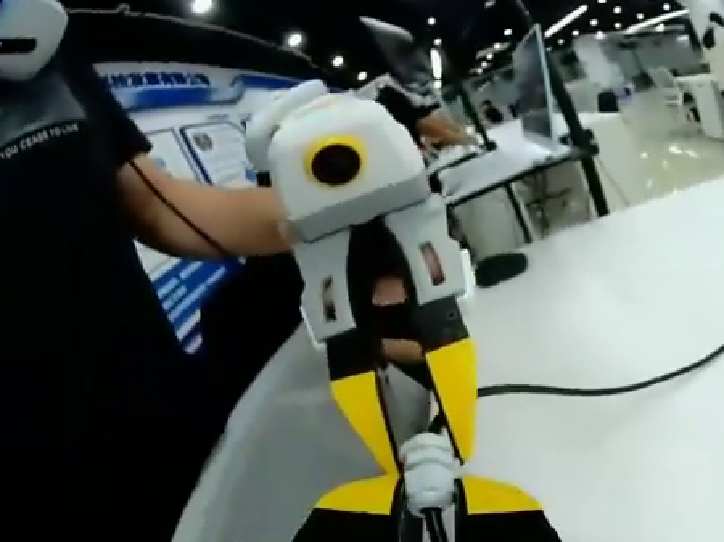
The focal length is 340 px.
Given pixel [480, 50] and pixel [541, 182], return the one farther from the camera. Pixel [480, 50]
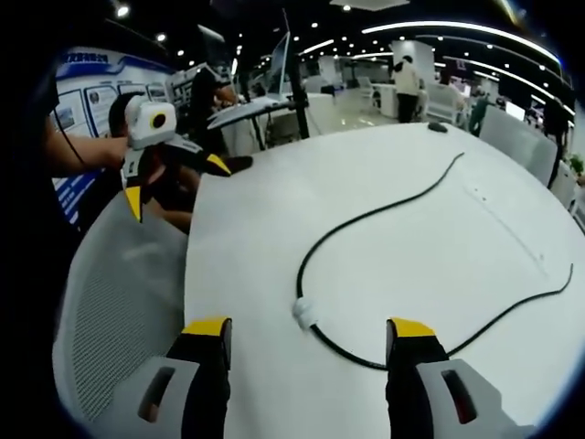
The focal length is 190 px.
Given pixel [427, 139] and pixel [405, 219], return the one farther from the camera. Pixel [427, 139]
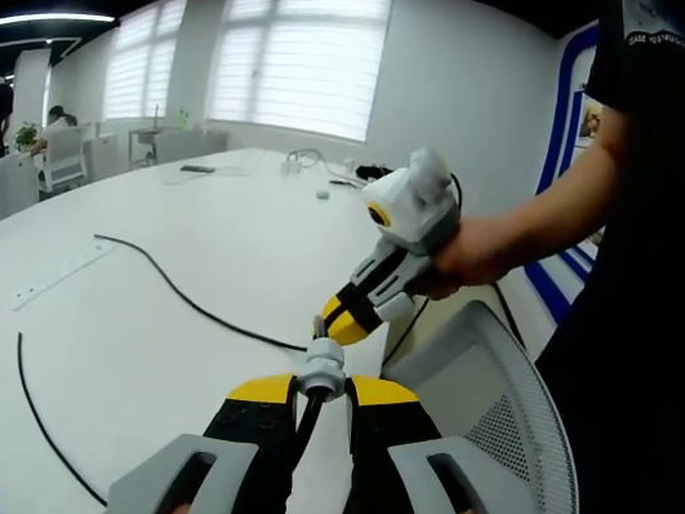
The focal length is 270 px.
Given pixel [367, 309] and pixel [416, 128], return the one farther from the camera. Pixel [416, 128]
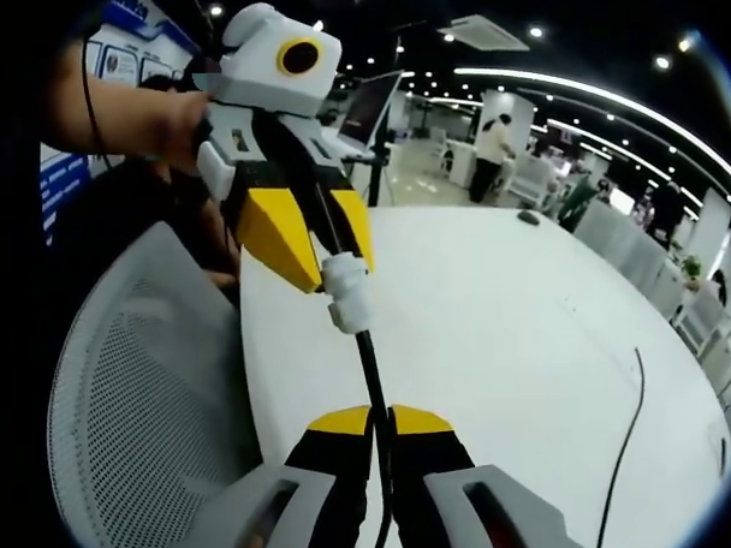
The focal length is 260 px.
Given pixel [449, 391] and pixel [357, 296], return the one farther from the camera. Pixel [449, 391]
